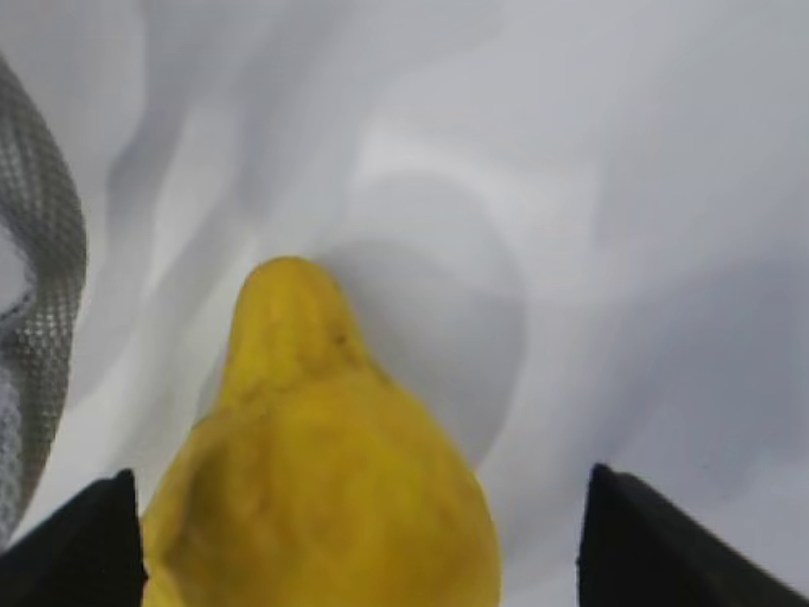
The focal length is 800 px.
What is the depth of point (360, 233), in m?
0.183
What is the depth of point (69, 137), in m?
0.174
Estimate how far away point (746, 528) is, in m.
0.203
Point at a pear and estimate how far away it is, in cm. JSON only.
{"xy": [323, 560], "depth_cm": 12.5}
